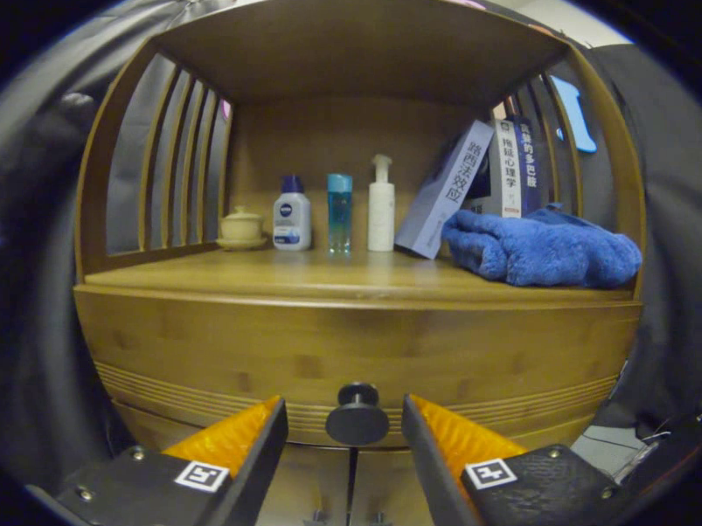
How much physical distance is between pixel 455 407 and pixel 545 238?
16.1 cm

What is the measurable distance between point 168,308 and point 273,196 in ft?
1.29

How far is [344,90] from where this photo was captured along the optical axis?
1.537ft

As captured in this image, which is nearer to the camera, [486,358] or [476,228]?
[486,358]

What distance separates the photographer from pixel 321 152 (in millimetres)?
512

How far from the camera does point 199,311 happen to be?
0.584ft

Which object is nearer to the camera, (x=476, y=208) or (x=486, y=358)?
(x=486, y=358)

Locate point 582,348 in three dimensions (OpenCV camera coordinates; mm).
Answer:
(193, 74, 169)

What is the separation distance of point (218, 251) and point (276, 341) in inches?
13.22

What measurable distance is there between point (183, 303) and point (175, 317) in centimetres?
1.6

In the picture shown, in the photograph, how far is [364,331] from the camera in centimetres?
17.4

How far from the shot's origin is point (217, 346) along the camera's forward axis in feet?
0.59

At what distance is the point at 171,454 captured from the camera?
6.4cm

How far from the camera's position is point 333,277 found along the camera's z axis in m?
0.22

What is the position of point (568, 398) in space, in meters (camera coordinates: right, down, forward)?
(0.198, 0.132, 0.172)

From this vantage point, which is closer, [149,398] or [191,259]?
[149,398]

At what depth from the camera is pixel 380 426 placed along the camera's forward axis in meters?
0.12
